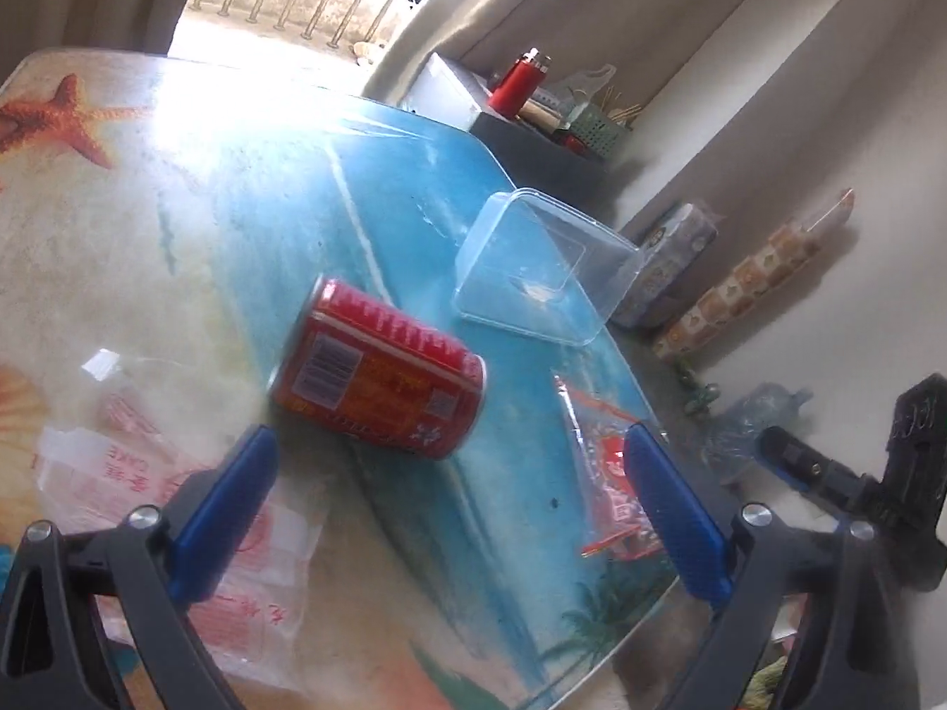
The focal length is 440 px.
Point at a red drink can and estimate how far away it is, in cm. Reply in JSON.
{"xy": [379, 378], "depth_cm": 18.9}
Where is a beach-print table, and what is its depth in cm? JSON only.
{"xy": [181, 227], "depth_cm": 23.5}
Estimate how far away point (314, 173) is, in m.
0.344
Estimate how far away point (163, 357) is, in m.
0.184
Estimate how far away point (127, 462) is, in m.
0.144
